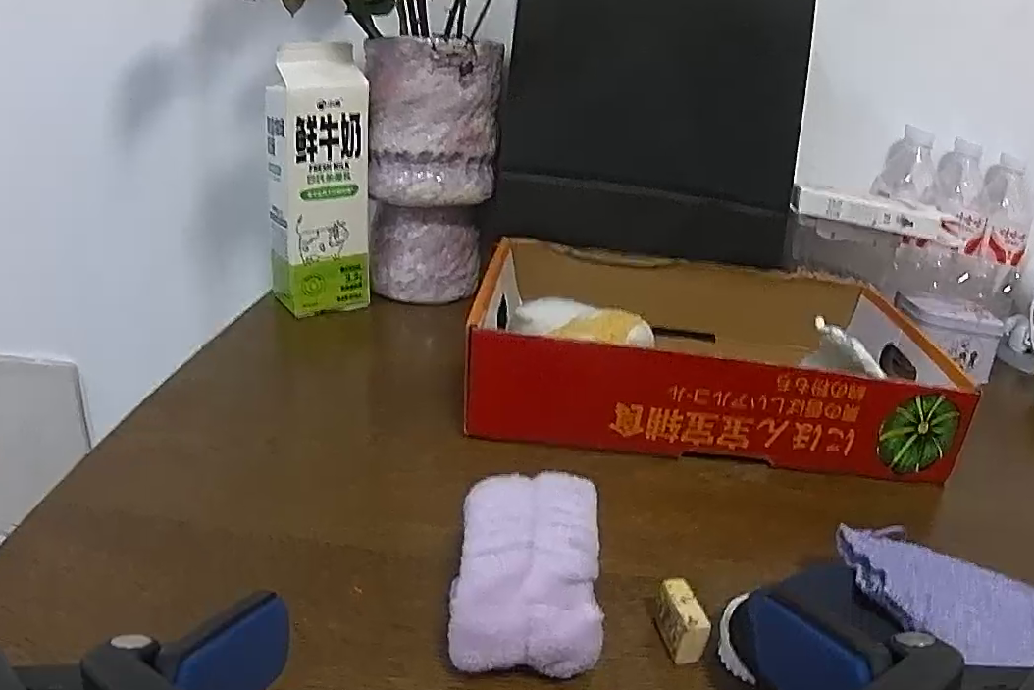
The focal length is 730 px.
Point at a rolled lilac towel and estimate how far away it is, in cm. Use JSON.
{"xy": [527, 587], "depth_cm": 25.8}
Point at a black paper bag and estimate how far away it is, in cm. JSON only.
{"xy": [653, 116], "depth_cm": 57.3}
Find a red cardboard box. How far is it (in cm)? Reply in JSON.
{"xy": [712, 419], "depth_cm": 42.5}
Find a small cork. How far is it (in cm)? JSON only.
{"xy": [681, 618], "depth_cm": 28.4}
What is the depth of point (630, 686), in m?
0.276
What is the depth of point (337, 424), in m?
0.450
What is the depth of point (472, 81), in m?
0.569
